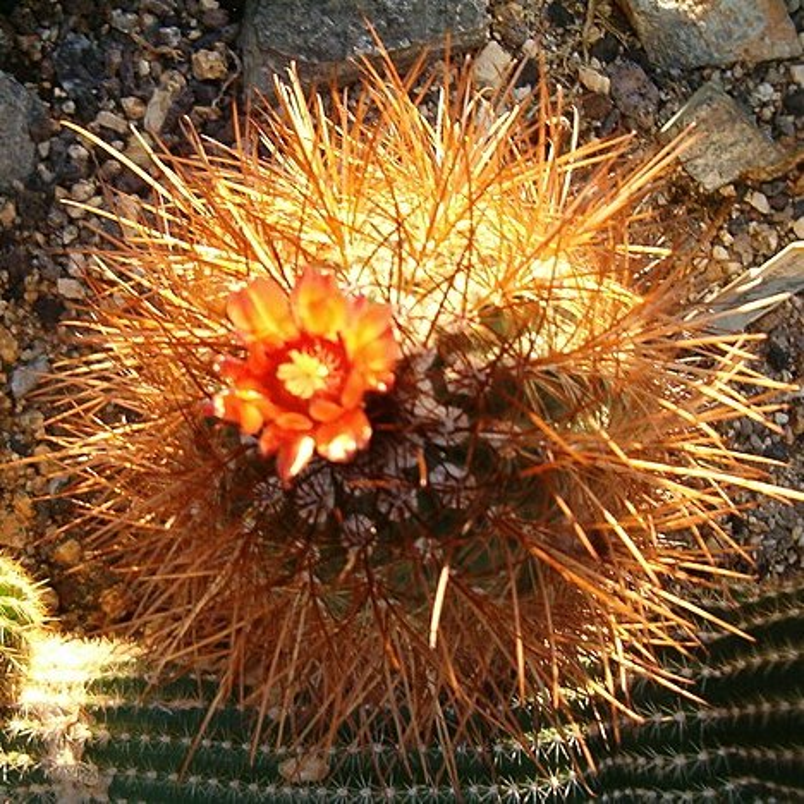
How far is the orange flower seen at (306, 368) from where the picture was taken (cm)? 44.7 centimetres
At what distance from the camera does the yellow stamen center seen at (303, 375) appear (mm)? 447 millimetres
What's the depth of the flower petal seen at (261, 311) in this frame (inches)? 17.9 inches
